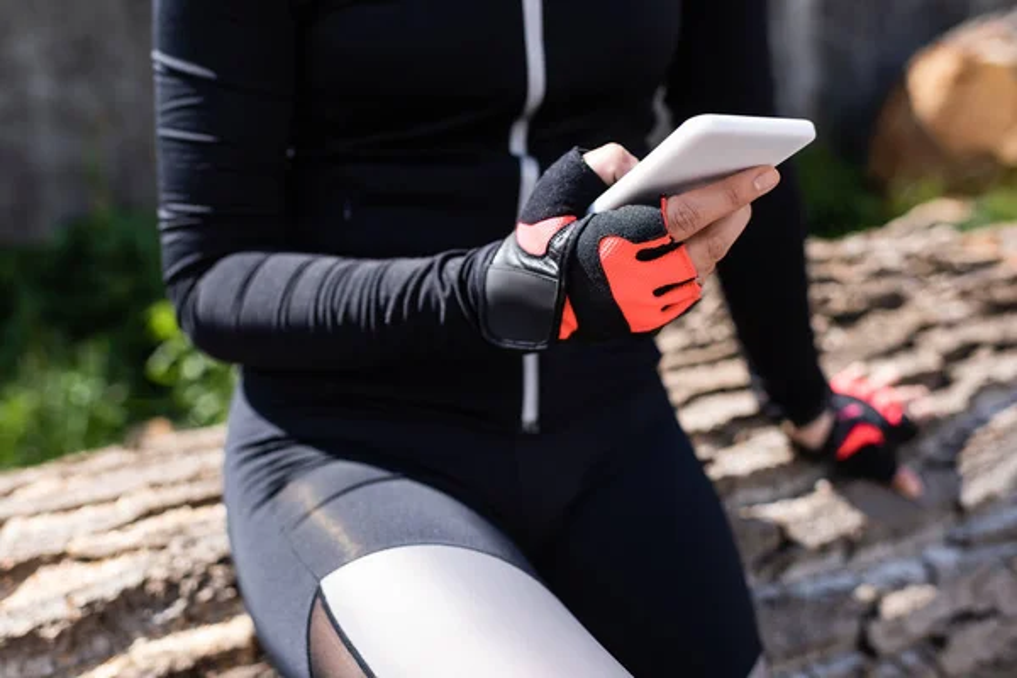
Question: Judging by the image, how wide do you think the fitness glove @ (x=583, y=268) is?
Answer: Approx. 10.8 cm.

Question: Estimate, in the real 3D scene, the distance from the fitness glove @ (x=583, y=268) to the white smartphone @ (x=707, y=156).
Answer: Approx. 10.1 cm.

